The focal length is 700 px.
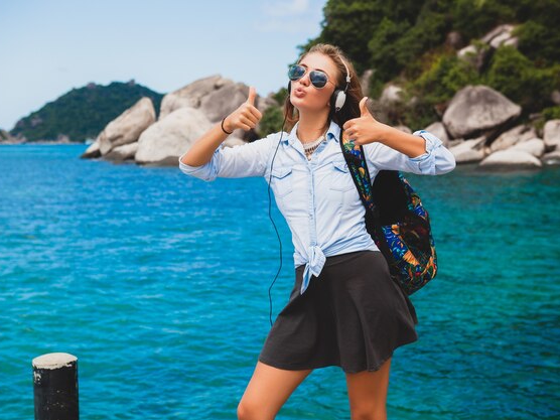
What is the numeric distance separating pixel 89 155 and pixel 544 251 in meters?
54.2

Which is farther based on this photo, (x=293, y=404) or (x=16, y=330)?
(x=16, y=330)

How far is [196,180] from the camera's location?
118 feet

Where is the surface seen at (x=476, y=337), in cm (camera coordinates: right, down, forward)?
(223, 145, 793)

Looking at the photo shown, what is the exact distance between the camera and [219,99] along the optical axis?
56255 millimetres

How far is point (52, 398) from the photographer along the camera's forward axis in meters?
3.36

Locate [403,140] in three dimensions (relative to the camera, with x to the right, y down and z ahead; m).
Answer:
(0.50, -0.28, 2.86)

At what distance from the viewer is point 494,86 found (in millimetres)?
37887

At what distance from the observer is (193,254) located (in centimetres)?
1476

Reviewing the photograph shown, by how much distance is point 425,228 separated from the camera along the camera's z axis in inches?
125

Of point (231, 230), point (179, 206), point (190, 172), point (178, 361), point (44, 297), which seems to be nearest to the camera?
point (190, 172)

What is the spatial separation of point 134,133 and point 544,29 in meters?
30.0

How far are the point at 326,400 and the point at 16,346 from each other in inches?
168

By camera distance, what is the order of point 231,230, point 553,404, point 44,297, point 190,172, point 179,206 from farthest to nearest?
point 179,206 → point 231,230 → point 44,297 → point 553,404 → point 190,172

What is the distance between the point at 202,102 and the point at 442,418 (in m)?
53.0

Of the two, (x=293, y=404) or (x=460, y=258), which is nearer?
(x=293, y=404)

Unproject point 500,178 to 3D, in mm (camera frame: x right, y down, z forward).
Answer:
(8365, -1187, 26628)

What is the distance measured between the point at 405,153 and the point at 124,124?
172 feet

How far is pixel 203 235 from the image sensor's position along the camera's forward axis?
1751cm

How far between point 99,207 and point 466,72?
81.5 ft

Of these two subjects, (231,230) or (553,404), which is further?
(231,230)

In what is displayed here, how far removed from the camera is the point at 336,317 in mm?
3100

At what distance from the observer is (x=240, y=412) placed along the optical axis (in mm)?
3052
